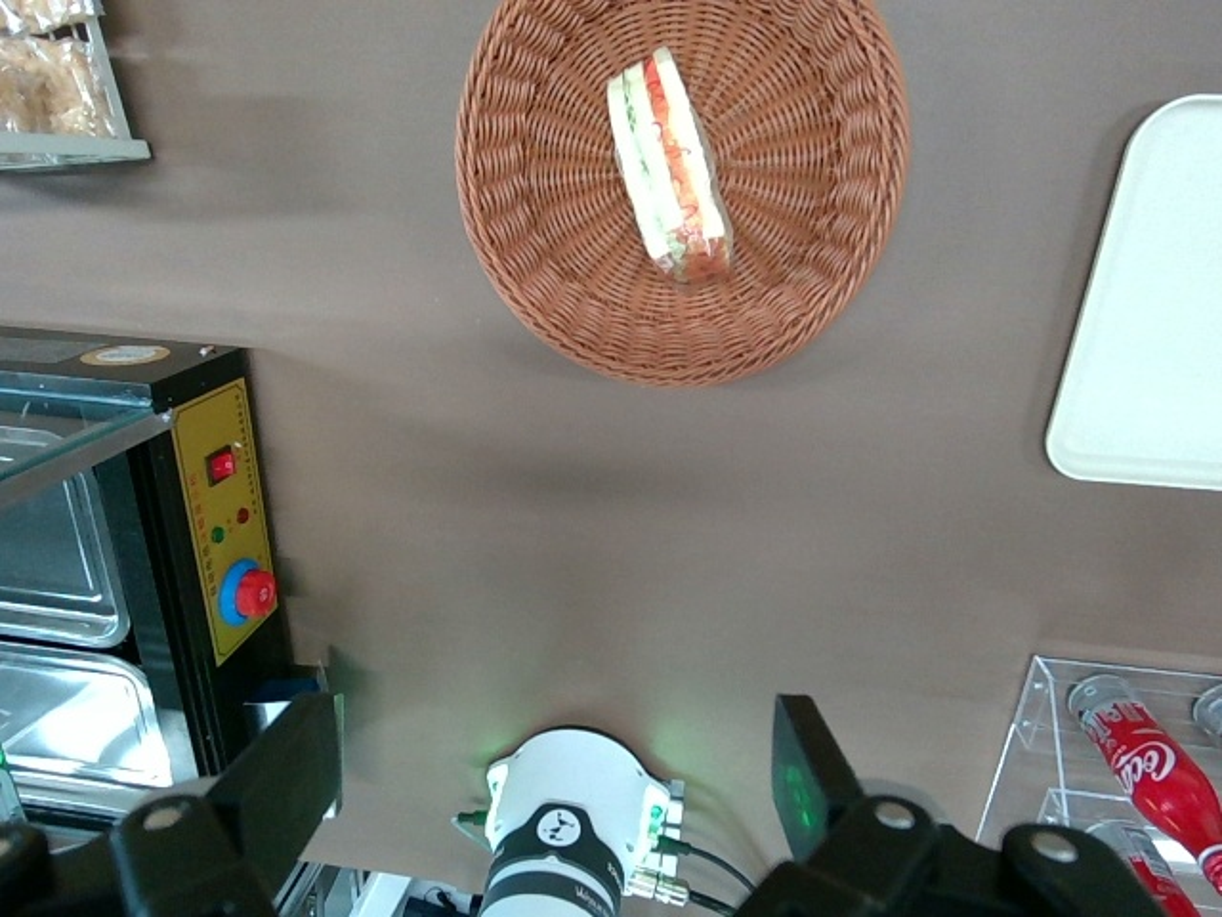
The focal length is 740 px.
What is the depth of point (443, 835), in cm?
83.3
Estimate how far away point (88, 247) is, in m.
0.617
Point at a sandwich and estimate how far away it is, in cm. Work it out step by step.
Location: (673, 169)
Endpoints: (636, 64), (698, 281)
Size in pixels = √((698 - 636)² + (281 - 64)²) = 226 px
Real size ≈ 14.7 cm
Distance from the camera = focal length · real size / size in pixels = 740 · 14.7 / 226 = 48.1 cm
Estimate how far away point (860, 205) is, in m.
0.489
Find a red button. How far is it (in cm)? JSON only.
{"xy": [222, 465], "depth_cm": 61.0}
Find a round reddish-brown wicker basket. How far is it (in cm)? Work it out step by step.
Location: (810, 180)
Endpoints: (459, 192), (902, 192)
Size in pixels = 902 - 459 = 443 px
Real size ≈ 29.2 cm
Distance from the camera = focal length · real size / size in pixels = 740 · 29.2 / 443 = 48.8 cm
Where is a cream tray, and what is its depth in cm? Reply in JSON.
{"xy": [1156, 308], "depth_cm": 52.2}
